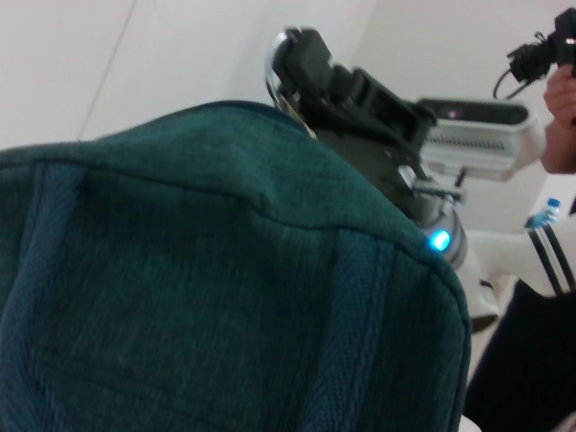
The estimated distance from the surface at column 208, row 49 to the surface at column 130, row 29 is 19.5 cm.
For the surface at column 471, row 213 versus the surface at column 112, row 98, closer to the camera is the surface at column 112, row 98.
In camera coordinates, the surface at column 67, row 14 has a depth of 53.2 cm.
